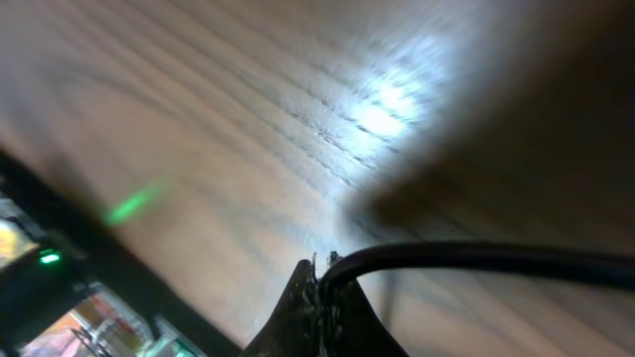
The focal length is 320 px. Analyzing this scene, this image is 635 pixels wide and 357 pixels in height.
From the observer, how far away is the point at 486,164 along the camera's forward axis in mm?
63

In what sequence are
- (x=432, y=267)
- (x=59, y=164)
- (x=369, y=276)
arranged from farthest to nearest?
(x=59, y=164), (x=369, y=276), (x=432, y=267)

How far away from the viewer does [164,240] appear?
0.196 metres

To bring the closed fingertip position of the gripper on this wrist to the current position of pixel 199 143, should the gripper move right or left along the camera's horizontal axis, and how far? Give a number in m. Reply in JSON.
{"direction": "left", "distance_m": 0.040}

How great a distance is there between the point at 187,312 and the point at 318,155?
0.230 meters

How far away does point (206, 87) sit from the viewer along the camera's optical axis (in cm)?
9.5

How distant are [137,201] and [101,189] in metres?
0.045

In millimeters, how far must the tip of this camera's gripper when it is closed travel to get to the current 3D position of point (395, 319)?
35

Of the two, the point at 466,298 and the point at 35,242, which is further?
the point at 35,242

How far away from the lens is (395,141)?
2.80 inches

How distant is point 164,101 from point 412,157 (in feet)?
0.285

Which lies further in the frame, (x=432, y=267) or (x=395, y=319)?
(x=395, y=319)

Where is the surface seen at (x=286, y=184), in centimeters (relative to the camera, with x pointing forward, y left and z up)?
(10.1, 0.9, -0.2)

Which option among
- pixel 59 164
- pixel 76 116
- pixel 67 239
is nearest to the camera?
pixel 76 116

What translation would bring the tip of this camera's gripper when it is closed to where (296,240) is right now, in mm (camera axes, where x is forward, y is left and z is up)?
(20, 6, 12)

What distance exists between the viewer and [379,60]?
0.207 ft

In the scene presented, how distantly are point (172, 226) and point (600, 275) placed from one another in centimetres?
17.4

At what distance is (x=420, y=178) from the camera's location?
0.241ft

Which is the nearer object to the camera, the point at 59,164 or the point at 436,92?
the point at 436,92

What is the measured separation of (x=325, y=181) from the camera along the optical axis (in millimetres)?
90

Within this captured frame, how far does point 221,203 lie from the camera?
0.427ft

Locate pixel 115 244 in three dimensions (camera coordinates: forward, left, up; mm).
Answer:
(267, 166, -56)

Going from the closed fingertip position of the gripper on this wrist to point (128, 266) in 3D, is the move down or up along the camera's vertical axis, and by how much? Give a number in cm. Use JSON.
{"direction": "down", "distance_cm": 3.9}

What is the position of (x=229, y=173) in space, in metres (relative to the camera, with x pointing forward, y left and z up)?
(0.114, 0.030, 0.001)

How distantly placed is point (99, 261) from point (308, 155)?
0.852 ft

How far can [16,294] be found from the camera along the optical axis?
10.10 inches
